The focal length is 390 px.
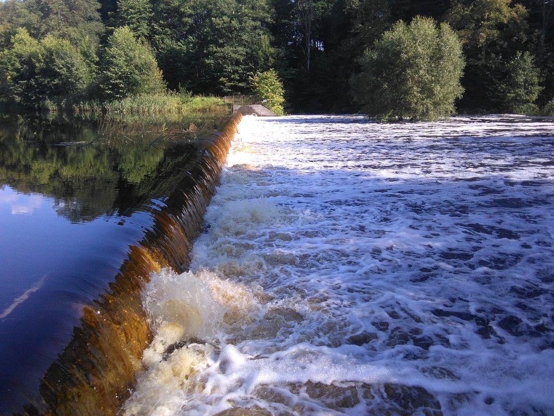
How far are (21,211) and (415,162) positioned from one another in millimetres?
8232

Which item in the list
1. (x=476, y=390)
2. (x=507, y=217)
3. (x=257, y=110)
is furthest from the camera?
(x=257, y=110)

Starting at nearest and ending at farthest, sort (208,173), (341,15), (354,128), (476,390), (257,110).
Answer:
(476,390) < (208,173) < (354,128) < (257,110) < (341,15)

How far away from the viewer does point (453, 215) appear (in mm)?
5789

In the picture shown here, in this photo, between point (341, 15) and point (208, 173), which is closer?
point (208, 173)

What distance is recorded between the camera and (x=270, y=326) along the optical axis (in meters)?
3.20

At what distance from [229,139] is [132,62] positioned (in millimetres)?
21385

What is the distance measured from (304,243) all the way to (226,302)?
1.71 metres

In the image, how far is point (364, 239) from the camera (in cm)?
505

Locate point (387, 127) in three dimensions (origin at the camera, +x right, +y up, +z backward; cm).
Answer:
(525, 383, -1875)

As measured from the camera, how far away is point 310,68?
4044 centimetres

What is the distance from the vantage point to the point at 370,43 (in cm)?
3316

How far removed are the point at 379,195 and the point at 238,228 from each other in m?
2.89

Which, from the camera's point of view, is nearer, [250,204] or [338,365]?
[338,365]

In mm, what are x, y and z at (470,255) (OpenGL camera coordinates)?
(2198, -536, -4465)

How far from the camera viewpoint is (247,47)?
120 ft

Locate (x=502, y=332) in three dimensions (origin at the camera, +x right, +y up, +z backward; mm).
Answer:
(1747, -965, -3051)

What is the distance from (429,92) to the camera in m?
19.2

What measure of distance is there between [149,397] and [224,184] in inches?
212

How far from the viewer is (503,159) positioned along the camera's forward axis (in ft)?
31.9

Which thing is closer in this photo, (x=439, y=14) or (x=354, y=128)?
(x=354, y=128)

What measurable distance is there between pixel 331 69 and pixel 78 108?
22960 millimetres

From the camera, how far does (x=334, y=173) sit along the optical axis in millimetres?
8789
